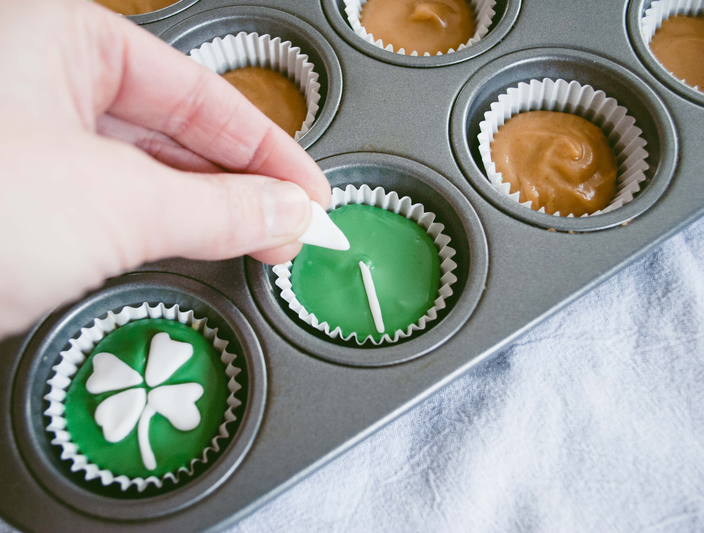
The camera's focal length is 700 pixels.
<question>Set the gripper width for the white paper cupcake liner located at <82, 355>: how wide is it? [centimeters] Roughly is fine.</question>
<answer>Approximately 5 cm.</answer>
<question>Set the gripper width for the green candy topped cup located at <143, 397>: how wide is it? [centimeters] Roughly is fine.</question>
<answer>Approximately 5 cm.</answer>
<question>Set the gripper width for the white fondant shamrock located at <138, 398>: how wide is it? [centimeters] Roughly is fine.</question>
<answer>Approximately 3 cm.</answer>
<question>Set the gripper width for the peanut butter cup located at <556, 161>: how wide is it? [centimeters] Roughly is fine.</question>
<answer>Approximately 4 cm.</answer>
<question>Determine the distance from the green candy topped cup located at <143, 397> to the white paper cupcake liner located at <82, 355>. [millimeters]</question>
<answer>I get 24 mm.</answer>
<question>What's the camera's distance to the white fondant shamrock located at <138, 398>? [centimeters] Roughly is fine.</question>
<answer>Somewhere near 19 cm.</answer>
